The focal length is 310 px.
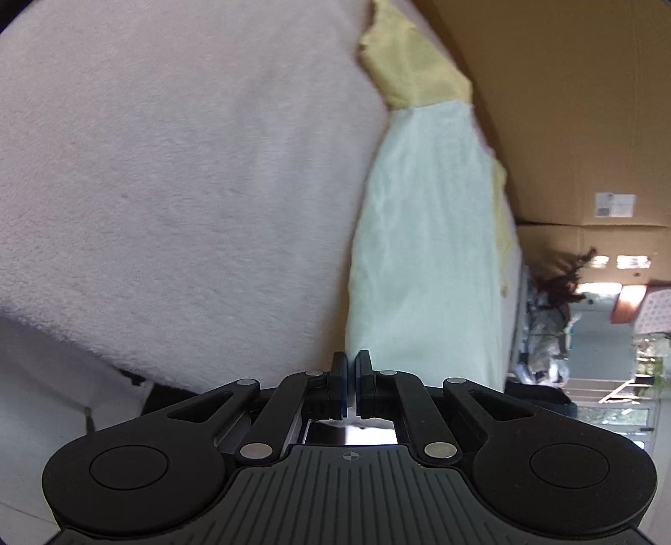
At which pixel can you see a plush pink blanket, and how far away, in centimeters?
[176, 176], 13.4 centimeters

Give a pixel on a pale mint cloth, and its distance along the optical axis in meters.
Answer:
(427,251), 0.300 meters

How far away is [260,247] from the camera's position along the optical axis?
6.82 inches

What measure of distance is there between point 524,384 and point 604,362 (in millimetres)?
623

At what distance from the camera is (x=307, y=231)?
19.7cm

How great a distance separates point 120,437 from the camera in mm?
56

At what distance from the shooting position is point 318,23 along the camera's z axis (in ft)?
0.630

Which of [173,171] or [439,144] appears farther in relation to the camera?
[439,144]

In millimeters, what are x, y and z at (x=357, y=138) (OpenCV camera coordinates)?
(12, -114, 229)

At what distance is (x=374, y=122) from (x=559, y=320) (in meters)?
0.781

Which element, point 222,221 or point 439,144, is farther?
point 439,144

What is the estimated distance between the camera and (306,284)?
19.7 centimetres

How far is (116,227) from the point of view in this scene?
0.374 feet

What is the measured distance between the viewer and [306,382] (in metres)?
0.100

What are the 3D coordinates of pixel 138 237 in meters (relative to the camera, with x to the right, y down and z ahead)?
(-0.094, -0.022, 0.123)

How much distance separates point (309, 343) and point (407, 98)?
0.814 feet

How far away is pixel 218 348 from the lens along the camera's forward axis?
0.155m

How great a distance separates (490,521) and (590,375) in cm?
151.9

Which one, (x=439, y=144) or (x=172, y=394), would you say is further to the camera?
(x=439, y=144)
